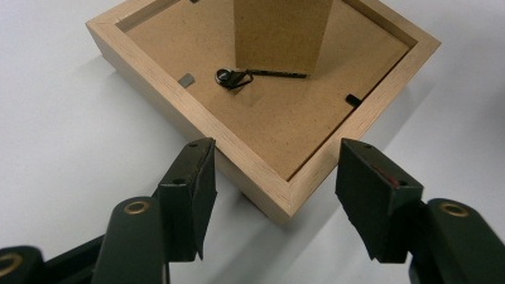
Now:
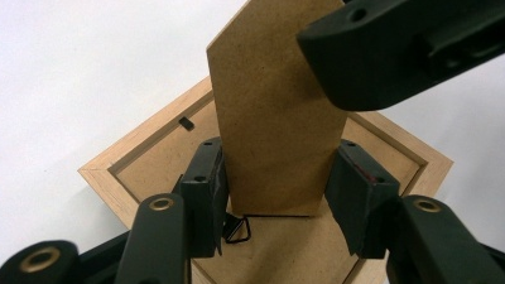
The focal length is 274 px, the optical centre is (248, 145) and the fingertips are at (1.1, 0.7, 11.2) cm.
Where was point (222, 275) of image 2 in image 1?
[225, 117]
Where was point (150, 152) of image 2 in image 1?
[157, 17]
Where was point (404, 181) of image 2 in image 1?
[394, 57]
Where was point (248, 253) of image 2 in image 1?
[248, 101]
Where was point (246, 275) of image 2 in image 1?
[247, 118]
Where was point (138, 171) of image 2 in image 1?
[145, 31]
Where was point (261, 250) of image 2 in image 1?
[262, 100]
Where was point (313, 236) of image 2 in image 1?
[309, 94]
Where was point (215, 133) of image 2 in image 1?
[220, 6]
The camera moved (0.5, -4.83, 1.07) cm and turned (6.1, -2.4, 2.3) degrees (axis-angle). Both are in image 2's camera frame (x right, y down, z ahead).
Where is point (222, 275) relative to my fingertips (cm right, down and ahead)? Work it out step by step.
Match in image 1: (225, 117)
Lens distortion: small
Corrected for the turn = (225, 117) rotated by (-6.1, 2.4, -2.3) degrees = (236, 147)
Disparity in y = 147 − 275 = -128 px
Pixels from centre = 147 − 145 = 2 px
Depth = (focal length × move down − pixels from centre × move ahead) / disparity = (274 × (-4.83) − 2 × 1.07) / (-128) = (-1323.42 − 2.14) / (-128) = -1325.56 / (-128) = 10.4 cm
Right of the camera = (x − centre x) × depth / focal length = (222 − 248) × 10.4 / 274 = -1.0 cm
Down from the camera = (y − centre y) × depth / focal length = (275 − 145) × 10.4 / 274 = 4.9 cm
From the fingertips = (right, down, depth) − fingertips = (-1.0, 4.9, 10.4) − (1.1, 0.7, 11.2) = (-2.1, 4.2, -0.8) cm
If I closed now, would that point be between the fingertips? no
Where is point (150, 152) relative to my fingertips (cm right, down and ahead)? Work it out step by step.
Match in image 1: (157, 17)
Lens distortion: small
Corrected for the turn = (157, 17) rotated by (-6.1, 2.4, -2.3) degrees = (169, 56)
Disparity in y = 56 − 152 = -96 px
Pixels from centre = 56 − 145 = -89 px
Depth = (focal length × move down − pixels from centre × move ahead) / disparity = (274 × (-4.83) − (-89) × 1.07) / (-96) = (-1323.42 − (-95.23)) / (-96) = -1228.19 / (-96) = 12.8 cm
Right of the camera = (x − centre x) × depth / focal length = (150 − 248) × 12.8 / 274 = -4.6 cm
Down from the camera = (y − centre y) × depth / focal length = (152 − 145) × 12.8 / 274 = 0.3 cm
From the fingertips = (right, down, depth) − fingertips = (-4.6, 0.3, 12.8) − (1.1, 0.7, 11.2) = (-5.7, -0.4, 1.6) cm
If I closed now, would that point be between the fingertips? no
